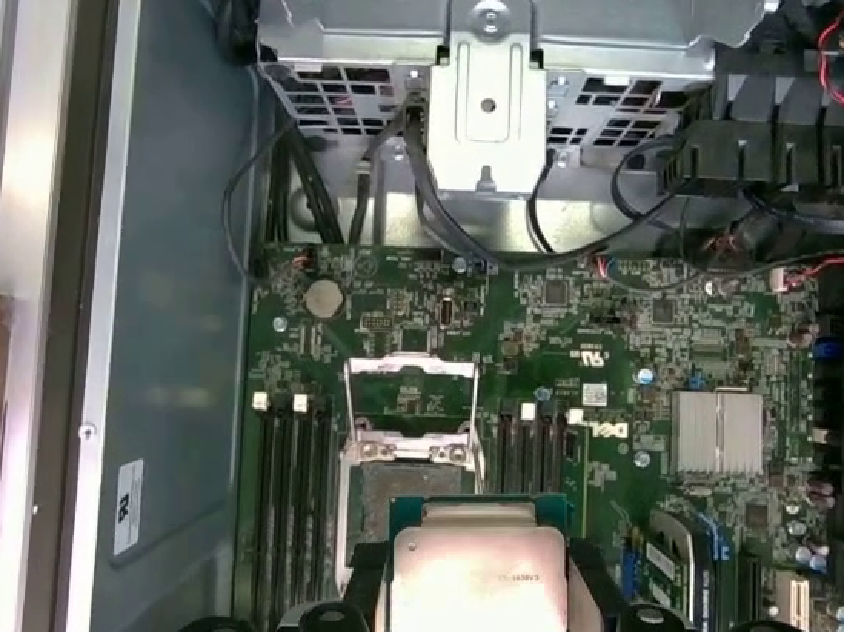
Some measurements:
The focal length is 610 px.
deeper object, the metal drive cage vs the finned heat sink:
The finned heat sink.
